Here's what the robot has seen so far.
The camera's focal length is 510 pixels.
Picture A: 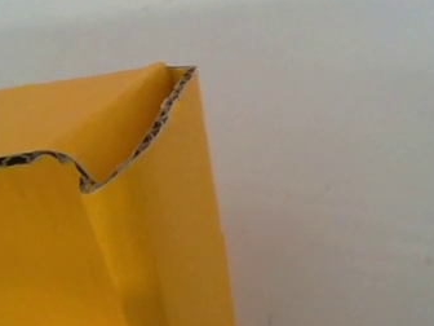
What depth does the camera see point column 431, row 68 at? Around 0.136m.
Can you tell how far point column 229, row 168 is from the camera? Around 0.146m.
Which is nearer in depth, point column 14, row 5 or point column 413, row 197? Point column 413, row 197.
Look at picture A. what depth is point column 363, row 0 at Around 0.148m.
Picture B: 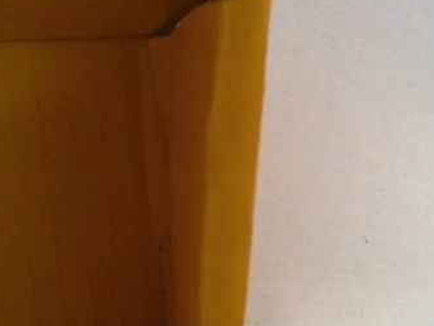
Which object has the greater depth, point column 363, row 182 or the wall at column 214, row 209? Point column 363, row 182.
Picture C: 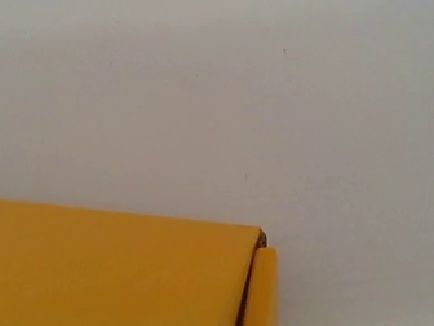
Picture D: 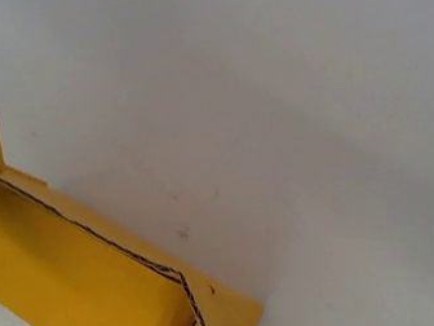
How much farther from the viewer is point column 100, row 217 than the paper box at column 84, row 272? Around 0.128m.
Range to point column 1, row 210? Around 0.180m.
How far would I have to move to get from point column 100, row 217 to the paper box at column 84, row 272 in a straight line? Around 0.131m.
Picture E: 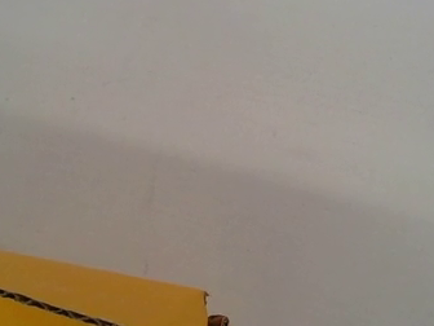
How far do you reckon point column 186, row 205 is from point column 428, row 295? Around 0.109m.
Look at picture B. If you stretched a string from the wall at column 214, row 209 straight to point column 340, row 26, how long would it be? Around 0.056m.
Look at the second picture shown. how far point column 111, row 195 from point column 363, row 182 Around 0.054m.
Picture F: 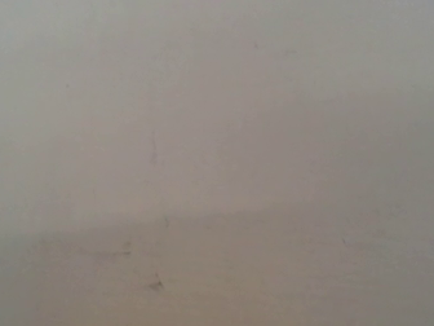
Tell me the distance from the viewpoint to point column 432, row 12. Around 0.202m.
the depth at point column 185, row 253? Around 0.208m.
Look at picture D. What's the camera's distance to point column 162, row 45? Around 0.324m.
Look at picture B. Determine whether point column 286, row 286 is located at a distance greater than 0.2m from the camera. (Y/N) N.
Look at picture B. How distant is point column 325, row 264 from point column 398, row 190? Around 0.025m.
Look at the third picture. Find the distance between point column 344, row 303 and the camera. Around 0.160m.
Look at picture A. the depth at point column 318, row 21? Around 0.150m.
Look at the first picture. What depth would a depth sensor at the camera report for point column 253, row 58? Around 0.154m.
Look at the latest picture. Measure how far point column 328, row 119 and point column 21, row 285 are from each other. Around 0.161m.
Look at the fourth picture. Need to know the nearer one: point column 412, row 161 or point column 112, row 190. Point column 412, row 161.
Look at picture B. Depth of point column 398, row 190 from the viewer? Around 0.113m.
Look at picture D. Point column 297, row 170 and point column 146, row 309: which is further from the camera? Point column 297, row 170.
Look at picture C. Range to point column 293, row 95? Around 0.181m.
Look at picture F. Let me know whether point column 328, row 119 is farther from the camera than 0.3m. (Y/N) N.
